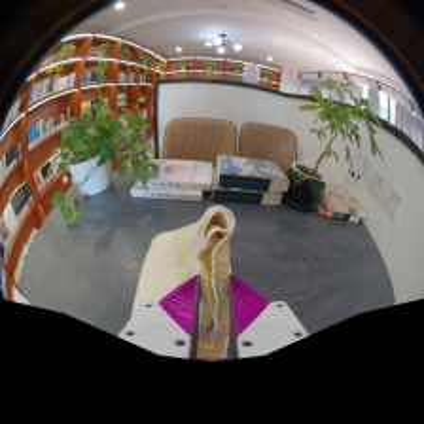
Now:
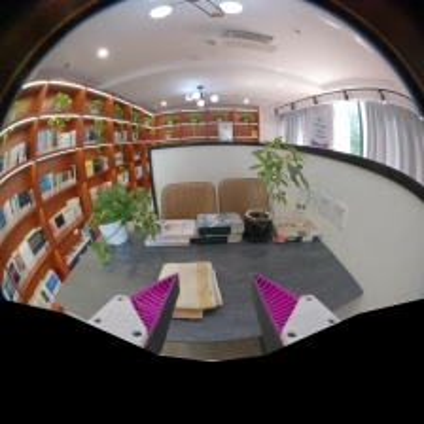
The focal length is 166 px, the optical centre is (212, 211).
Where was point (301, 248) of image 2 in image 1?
[350, 231]
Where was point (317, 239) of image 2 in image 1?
[361, 222]
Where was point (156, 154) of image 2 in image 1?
[163, 88]
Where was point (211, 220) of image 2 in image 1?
[239, 166]
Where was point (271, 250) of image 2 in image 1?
[320, 227]
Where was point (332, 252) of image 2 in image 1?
[375, 244]
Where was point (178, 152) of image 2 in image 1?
[192, 88]
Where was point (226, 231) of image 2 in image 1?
[262, 186]
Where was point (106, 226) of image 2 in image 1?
[78, 166]
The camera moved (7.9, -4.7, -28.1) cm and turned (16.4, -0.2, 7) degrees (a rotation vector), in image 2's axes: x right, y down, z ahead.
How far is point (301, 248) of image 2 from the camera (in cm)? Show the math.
Match in image 1: (350, 231)
Lens distortion: too large to triangulate
Depth by eye ≈ 66.3 cm
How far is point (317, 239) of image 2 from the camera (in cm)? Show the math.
Match in image 1: (361, 222)
Lens distortion: too large to triangulate
Depth by eye ≈ 71.8 cm
